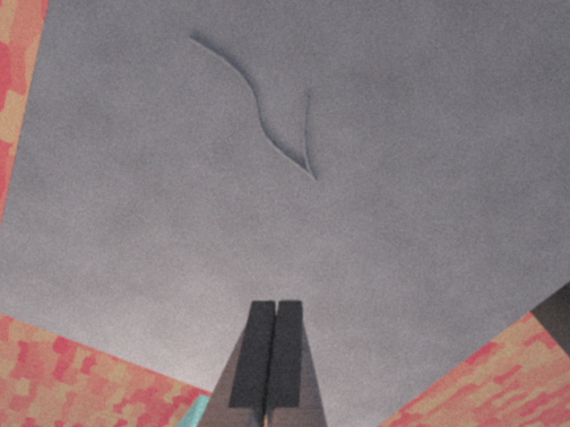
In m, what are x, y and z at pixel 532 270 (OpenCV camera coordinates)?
(0.285, 0.066, 0.334)

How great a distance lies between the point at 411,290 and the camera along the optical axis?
14.14 inches

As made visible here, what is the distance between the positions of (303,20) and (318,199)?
15.5 centimetres

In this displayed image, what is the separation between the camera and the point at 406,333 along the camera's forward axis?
391 millimetres

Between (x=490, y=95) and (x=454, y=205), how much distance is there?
0.106 m

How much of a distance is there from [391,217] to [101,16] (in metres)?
0.307

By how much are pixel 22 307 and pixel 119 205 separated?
0.706 feet

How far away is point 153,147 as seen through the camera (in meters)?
0.304

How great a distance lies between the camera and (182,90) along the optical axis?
27.9 centimetres

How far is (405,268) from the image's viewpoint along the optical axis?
1.132ft

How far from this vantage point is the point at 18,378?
1868mm

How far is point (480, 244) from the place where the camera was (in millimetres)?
324

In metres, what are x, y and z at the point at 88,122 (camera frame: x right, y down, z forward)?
(-0.177, -0.082, 0.298)

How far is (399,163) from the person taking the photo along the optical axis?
0.956ft

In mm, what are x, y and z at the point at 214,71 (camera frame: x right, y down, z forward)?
(-58, -120, 270)

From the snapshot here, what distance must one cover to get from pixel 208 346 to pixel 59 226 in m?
0.227

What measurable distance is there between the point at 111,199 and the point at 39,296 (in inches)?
7.15

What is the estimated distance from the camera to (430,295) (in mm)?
360
